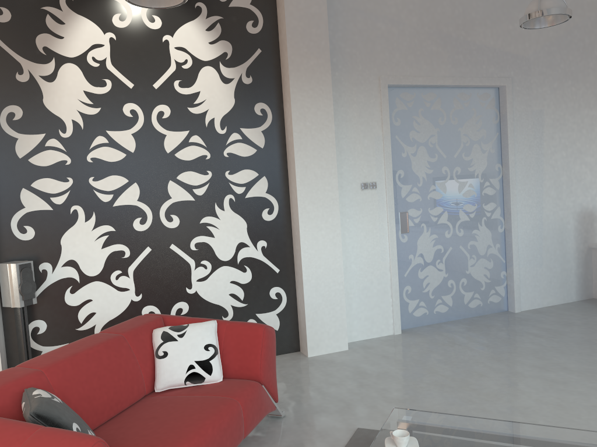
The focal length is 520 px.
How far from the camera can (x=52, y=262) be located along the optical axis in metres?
4.07

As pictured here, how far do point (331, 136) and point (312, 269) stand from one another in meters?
1.21

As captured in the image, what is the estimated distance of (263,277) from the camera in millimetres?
4683

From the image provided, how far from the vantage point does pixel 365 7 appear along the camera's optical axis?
16.2 feet

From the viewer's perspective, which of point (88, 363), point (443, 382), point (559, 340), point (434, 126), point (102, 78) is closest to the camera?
point (88, 363)

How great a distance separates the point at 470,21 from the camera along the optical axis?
17.6ft

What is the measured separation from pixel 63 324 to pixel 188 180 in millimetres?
1530

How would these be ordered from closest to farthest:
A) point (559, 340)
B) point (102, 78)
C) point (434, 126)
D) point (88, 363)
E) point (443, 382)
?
1. point (88, 363)
2. point (443, 382)
3. point (102, 78)
4. point (559, 340)
5. point (434, 126)

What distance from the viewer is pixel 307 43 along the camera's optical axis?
4.53m

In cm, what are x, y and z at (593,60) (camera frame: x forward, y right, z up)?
(596, 340, 188)

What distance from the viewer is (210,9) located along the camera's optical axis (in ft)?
14.5

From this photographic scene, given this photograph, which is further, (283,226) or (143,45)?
(283,226)

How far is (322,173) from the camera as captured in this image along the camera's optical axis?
4626 mm

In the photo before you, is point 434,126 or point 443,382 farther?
point 434,126

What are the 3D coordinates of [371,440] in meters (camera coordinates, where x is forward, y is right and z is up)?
(3.03, 0.43, -1.28)

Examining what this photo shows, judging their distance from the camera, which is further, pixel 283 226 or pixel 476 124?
pixel 476 124

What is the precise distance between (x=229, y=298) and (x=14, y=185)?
6.34ft

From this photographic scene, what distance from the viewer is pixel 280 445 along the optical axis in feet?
10.1

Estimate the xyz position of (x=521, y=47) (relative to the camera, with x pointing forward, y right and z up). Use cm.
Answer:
(559, 241, 191)

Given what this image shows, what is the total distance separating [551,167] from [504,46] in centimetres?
145

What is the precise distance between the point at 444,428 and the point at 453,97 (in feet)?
12.5

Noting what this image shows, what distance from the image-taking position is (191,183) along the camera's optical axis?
4.42 metres

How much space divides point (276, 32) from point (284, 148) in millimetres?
1029
